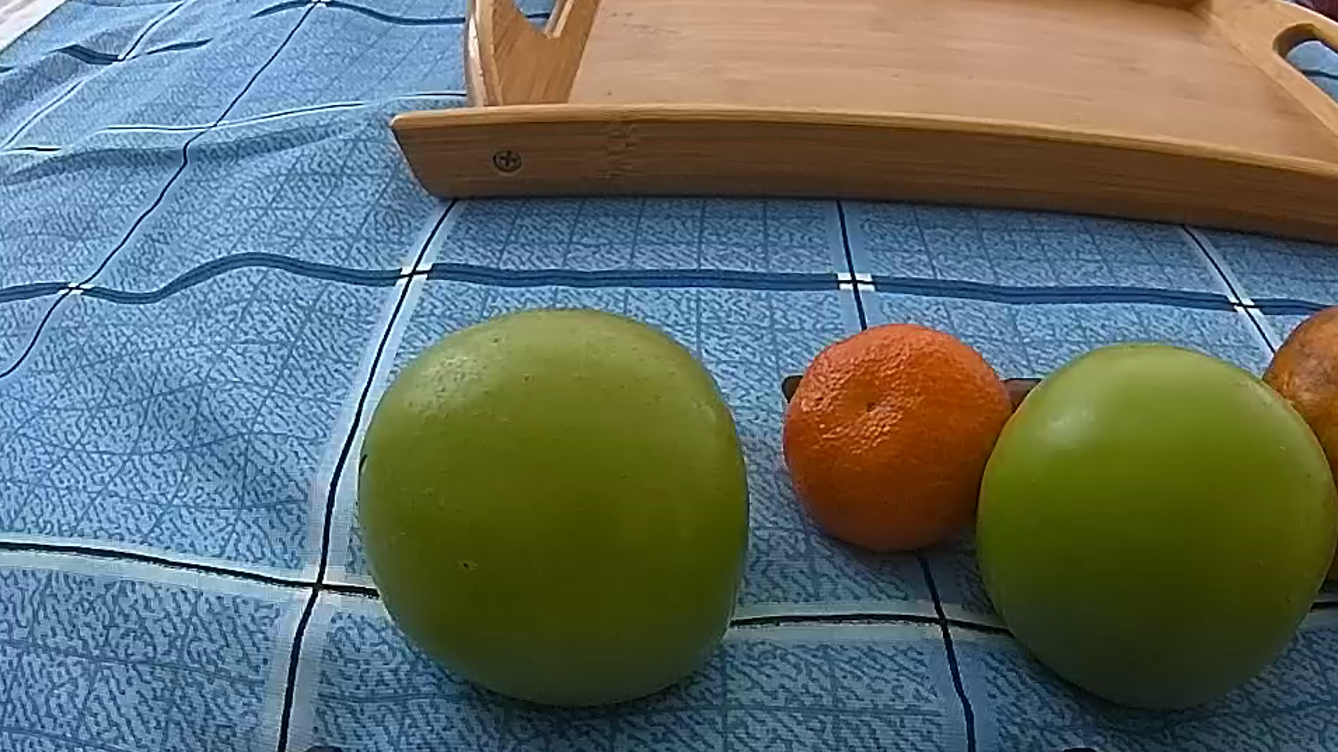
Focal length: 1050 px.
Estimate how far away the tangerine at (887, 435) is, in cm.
17.7
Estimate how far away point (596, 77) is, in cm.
32.6
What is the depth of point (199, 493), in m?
0.186
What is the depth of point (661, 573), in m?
0.136
